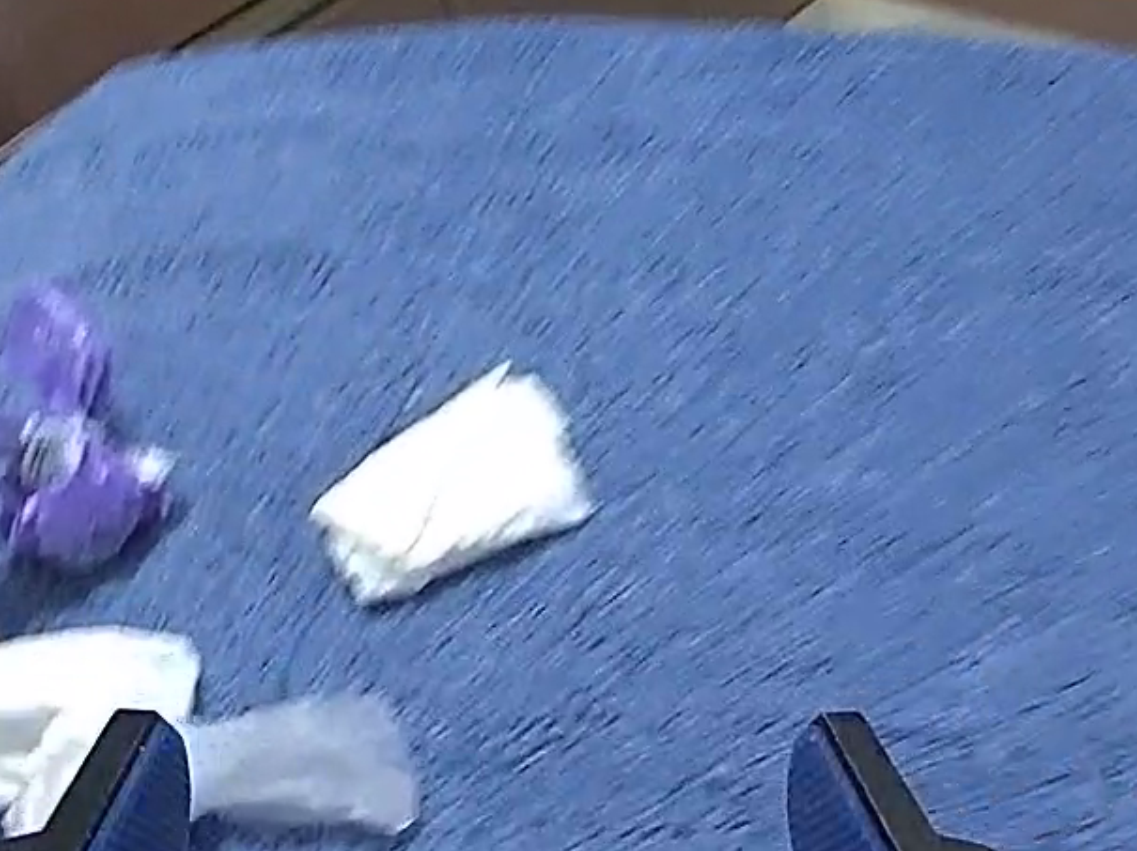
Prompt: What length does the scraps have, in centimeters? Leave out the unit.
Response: 7.1

